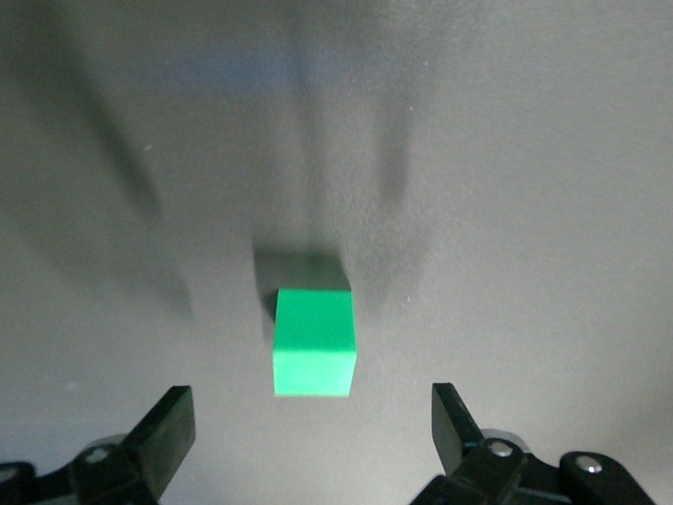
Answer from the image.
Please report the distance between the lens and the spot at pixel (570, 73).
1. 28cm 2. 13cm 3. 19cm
2
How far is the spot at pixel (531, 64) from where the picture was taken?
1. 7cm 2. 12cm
2
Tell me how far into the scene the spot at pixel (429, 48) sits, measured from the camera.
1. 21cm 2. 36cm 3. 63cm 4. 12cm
4
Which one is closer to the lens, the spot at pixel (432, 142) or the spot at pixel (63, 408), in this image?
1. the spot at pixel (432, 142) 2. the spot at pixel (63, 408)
1
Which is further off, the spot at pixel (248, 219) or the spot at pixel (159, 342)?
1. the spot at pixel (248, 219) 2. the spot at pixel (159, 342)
2
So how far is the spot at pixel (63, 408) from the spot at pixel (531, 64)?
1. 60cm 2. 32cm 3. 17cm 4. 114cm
2
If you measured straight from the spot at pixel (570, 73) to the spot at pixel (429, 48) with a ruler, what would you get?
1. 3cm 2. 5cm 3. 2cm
2
